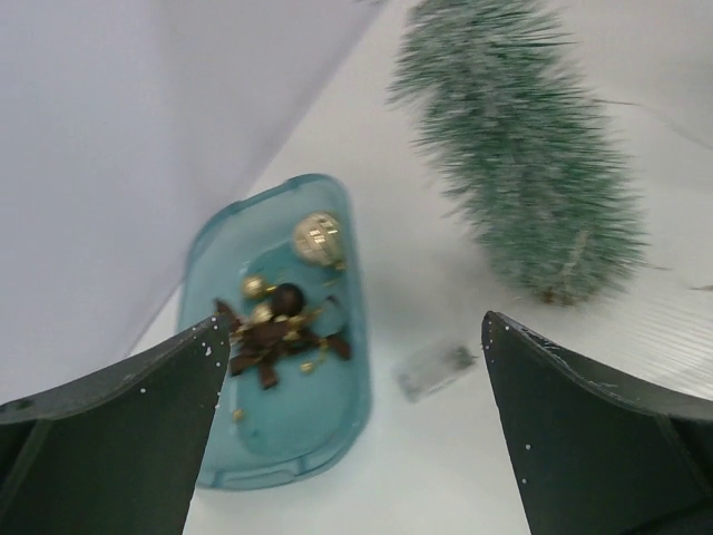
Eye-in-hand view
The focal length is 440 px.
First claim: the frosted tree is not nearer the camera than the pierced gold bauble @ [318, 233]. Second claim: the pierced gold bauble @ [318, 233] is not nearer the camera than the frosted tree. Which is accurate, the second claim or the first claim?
the second claim
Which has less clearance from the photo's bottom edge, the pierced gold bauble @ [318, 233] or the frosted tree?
the pierced gold bauble
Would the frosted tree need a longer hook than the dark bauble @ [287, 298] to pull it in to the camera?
no
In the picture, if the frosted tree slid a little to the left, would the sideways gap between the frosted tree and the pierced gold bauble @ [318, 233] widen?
no
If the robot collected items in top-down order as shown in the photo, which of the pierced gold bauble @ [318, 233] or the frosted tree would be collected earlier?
the frosted tree
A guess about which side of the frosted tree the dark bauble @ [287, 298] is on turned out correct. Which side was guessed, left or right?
left
